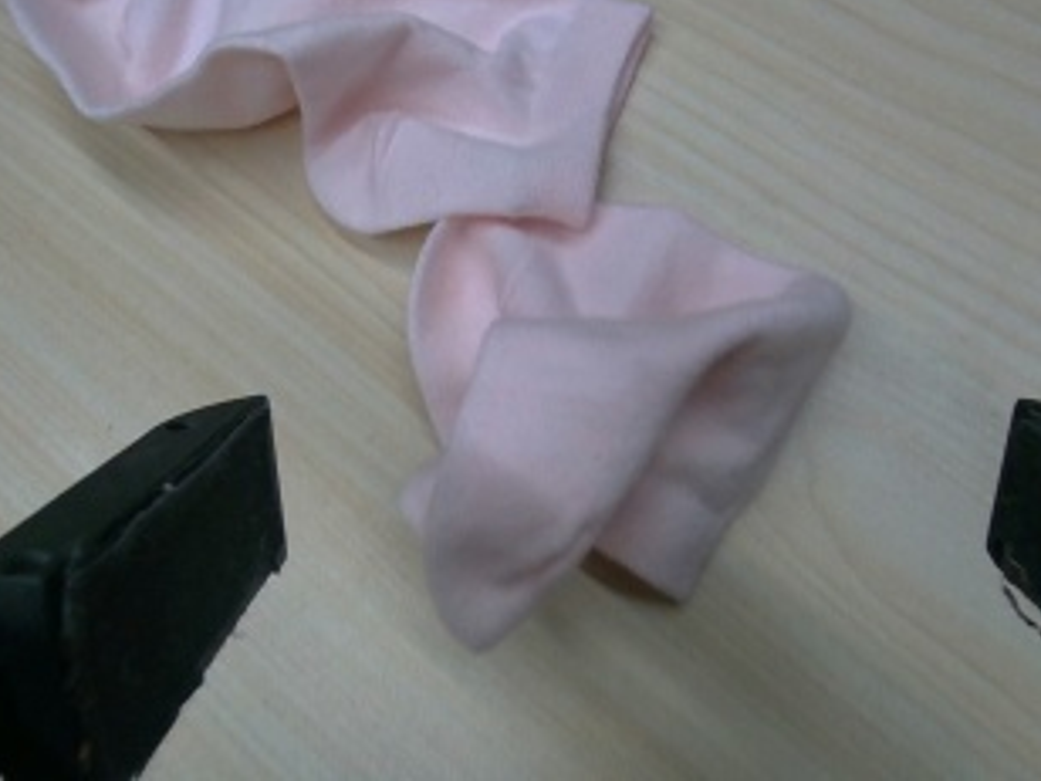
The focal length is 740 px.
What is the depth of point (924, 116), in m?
0.177
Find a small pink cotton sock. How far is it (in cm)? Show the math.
Position in the image: (454, 72)
Endpoints: (72, 101), (620, 101)
Apparent span = 620 - 72 = 548 px
Real span ≈ 13.0 cm
Distance from the camera = focal length · real span / apparent span = 740 · 13.0 / 548 = 17.6 cm
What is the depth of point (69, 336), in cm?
17.9
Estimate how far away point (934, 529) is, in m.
0.149
